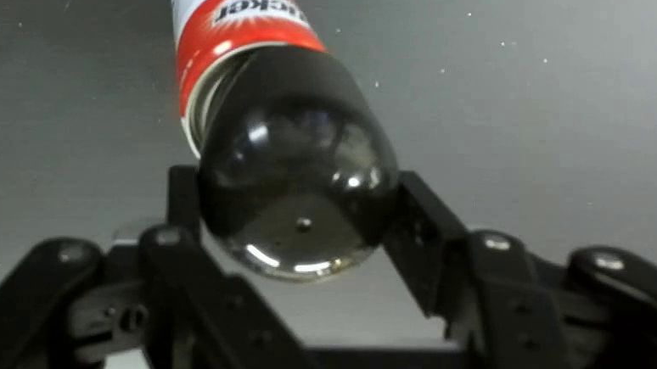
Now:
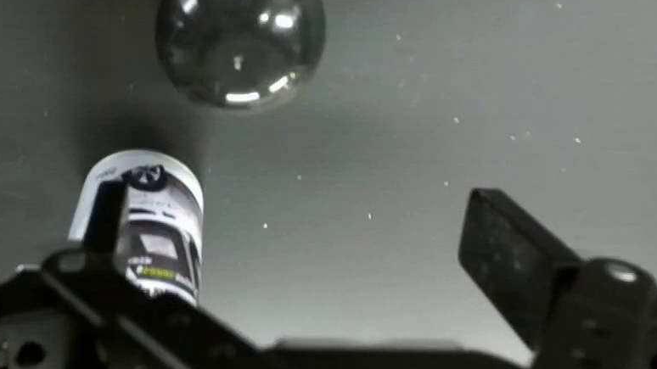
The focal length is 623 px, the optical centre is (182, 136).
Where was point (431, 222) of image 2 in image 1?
[419, 105]
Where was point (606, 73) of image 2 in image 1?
[582, 7]
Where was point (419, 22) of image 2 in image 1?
out of view
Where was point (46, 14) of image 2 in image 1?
out of view
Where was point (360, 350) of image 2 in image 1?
on the gripper
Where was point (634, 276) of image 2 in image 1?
on the gripper
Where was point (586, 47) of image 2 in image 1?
out of view
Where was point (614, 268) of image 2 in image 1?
on the gripper
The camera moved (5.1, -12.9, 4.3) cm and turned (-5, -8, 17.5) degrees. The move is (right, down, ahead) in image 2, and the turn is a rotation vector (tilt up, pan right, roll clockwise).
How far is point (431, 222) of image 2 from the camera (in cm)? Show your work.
In image 1: (419, 105)
Lens distortion: small
Corrected for the turn = (419, 105) rotated by (5, 8, -17.5) degrees = (497, -43)
Shift in y = -43 - 222 = -265 px
Pixels from centre = -43 - 136 = -179 px
Depth = (focal length * move down - pixels from centre * move ahead) / shift = (623 * (-12.9) - (-179) * 4.3) / (-265) = (-8036.7 - (-769.7)) / (-265) = -7267 / (-265) = 27.4 cm
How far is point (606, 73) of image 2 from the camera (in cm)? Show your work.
In image 1: (582, 7)
Lens distortion: small
Corrected for the turn = (582, 7) rotated by (5, 8, -17.5) degrees = (656, -213)
Shift in y = -213 - 73 = -286 px
Pixels from centre = -213 - 136 = -349 px
Depth = (focal length * move down - pixels from centre * move ahead) / shift = (623 * (-12.9) - (-349) * 4.3) / (-286) = (-8036.7 - (-1500.7)) / (-286) = -6536 / (-286) = 22.9 cm
